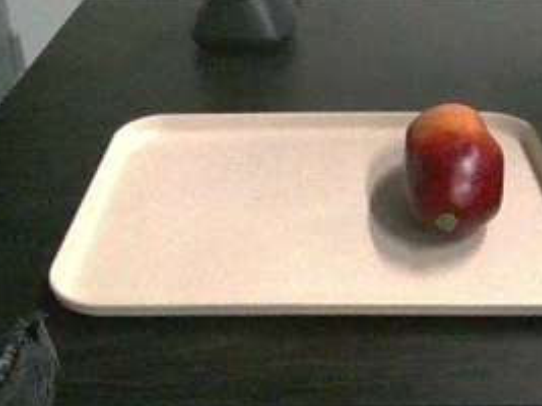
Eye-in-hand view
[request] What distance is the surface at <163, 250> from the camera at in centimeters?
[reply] Around 48.8 centimetres.
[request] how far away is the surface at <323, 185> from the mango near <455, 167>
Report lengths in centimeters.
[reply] Around 10.9 centimetres.
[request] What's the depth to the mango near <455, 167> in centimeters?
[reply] Around 45.5 centimetres.
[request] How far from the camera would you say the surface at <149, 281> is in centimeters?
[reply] Around 46.4 centimetres.
